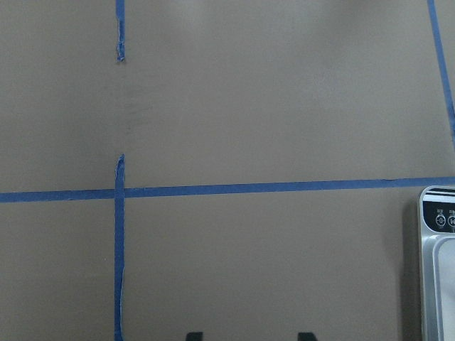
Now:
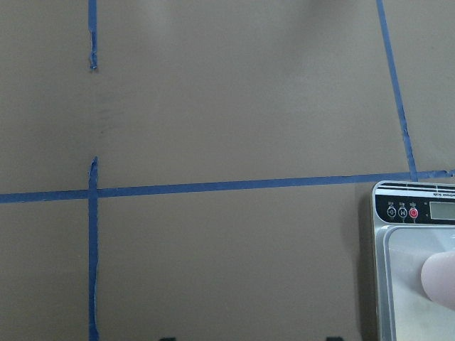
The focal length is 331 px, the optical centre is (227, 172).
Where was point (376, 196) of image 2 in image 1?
[424, 202]
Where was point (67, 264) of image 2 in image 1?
[92, 268]
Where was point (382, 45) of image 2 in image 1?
[430, 36]
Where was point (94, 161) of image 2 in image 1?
[121, 159]
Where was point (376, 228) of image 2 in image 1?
[423, 237]
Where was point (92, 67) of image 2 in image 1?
[120, 59]
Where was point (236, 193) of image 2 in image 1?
[270, 196]
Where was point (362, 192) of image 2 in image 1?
[407, 197]
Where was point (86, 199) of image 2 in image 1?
[112, 199]
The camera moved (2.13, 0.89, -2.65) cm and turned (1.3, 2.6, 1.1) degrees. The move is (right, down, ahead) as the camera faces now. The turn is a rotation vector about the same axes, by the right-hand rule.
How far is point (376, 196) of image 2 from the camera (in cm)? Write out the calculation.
In image 1: (424, 202)
Lens distortion: small
Corrected for the turn = (424, 202) rotated by (-1.3, -2.6, -1.1) degrees = (405, 205)
Parallax in x = 405 - 376 = 29 px
Pixels from centre = 405 - 227 = 178 px
Depth = (focal length × move right - pixels from centre × move ahead) / parallax = (331 × 2.13 - 178 × (-2.65)) / 29 = (705.03 - (-471.7)) / 29 = 1176.73 / 29 = 40.6 cm
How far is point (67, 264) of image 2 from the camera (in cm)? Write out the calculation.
In image 1: (92, 268)
Lens distortion: small
Corrected for the turn = (92, 268) rotated by (-1.3, -2.6, -1.1) degrees = (75, 281)
Parallax in y = 281 - 264 = 17 px
Pixels from centre = 281 - 172 = 109 px
Depth = (focal length × move down - pixels from centre × move ahead) / parallax = (331 × 0.89 - 109 × (-2.65)) / 17 = (294.59 - (-288.85)) / 17 = 583.44 / 17 = 34.3 cm
